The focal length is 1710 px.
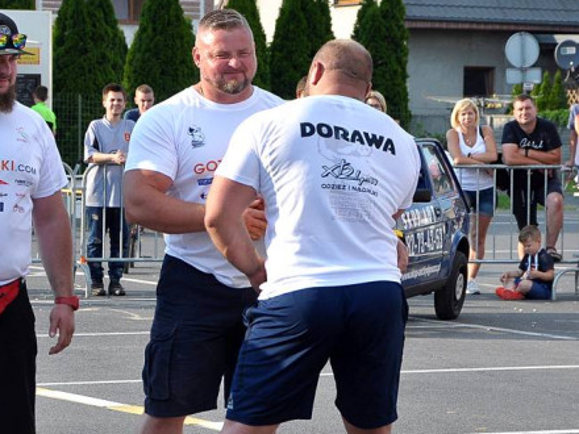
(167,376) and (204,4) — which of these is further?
(204,4)

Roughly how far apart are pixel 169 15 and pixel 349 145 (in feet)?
101

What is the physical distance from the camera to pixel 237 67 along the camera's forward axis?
20.1ft

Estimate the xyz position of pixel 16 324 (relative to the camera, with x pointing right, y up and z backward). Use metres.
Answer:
(-0.95, -0.37, -5.95)

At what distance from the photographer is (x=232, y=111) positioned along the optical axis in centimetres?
620

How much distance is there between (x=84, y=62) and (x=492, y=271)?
17.7 meters

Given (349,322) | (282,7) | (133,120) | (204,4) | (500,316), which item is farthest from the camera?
(204,4)

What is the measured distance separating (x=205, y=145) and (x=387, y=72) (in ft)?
109

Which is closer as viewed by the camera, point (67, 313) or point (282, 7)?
point (67, 313)

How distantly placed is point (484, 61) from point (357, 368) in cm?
4161

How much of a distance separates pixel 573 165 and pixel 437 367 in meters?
6.48

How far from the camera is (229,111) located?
6.19 metres

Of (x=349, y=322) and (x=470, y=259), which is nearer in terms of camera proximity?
(x=349, y=322)

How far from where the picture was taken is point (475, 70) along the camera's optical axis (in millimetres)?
46968

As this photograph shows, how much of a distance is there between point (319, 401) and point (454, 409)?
861 millimetres

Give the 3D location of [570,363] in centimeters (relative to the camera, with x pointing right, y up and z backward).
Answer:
(194, -101, -1177)

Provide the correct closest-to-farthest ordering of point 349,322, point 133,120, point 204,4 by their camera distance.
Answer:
1. point 349,322
2. point 133,120
3. point 204,4

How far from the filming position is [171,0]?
118 ft

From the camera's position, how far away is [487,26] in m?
45.5

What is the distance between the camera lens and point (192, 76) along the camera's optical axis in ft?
122

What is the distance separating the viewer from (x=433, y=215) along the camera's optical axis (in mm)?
13978

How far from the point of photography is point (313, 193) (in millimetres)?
5488

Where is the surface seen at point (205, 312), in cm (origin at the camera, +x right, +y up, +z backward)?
(-29, -33, -596)
